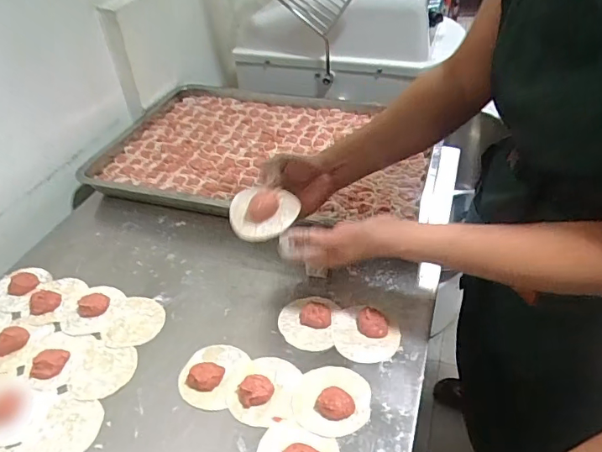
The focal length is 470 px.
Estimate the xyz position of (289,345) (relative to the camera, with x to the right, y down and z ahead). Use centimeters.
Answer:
(-1.4, 14.4, 56.7)

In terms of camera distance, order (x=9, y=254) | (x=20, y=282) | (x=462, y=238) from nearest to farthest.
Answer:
(x=462, y=238)
(x=20, y=282)
(x=9, y=254)

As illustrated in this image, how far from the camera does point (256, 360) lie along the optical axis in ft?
1.817

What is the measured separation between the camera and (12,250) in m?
0.721

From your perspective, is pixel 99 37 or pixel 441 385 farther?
pixel 441 385

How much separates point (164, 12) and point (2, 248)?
578mm

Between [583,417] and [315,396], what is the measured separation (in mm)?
428

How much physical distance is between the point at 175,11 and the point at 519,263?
896 millimetres

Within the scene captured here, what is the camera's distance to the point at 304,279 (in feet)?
2.142

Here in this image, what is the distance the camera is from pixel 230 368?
1.795ft

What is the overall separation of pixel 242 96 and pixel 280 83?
154 millimetres

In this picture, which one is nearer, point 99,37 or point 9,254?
point 9,254

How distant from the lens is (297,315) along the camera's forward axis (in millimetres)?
599

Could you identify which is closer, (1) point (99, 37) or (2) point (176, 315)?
(2) point (176, 315)

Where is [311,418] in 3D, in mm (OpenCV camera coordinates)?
(11, 203, 499)

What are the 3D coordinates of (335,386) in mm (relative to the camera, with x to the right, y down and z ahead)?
(38, 178, 526)

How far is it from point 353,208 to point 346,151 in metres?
0.099

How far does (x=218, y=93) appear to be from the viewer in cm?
102.6

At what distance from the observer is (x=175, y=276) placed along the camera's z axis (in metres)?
0.668

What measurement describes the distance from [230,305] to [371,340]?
191mm

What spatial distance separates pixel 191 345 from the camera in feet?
1.897

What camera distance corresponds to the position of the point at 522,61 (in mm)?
524

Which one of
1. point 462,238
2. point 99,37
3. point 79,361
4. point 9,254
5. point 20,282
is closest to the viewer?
point 462,238
